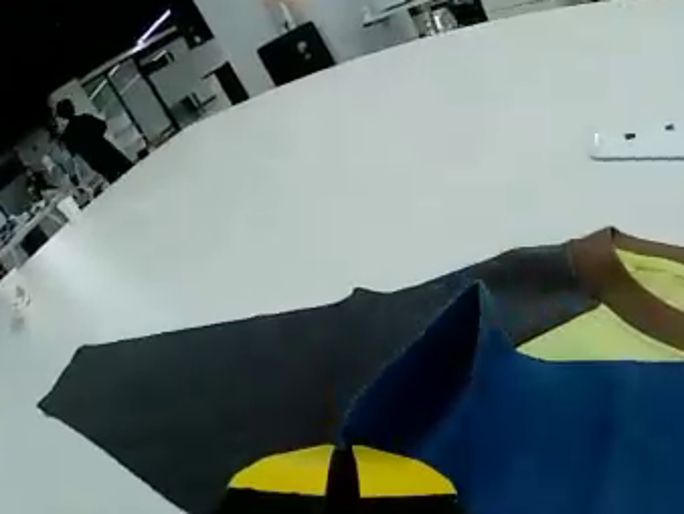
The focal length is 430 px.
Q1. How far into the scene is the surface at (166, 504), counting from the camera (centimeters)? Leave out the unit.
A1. 18.1

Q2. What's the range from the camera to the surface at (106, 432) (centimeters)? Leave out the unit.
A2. 25.0

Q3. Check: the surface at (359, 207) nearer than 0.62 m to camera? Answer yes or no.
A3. yes

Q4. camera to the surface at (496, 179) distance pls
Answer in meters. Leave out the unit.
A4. 0.285

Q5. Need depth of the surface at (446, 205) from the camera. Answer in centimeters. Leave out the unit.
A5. 28.9

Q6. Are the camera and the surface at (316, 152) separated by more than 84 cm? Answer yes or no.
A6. no

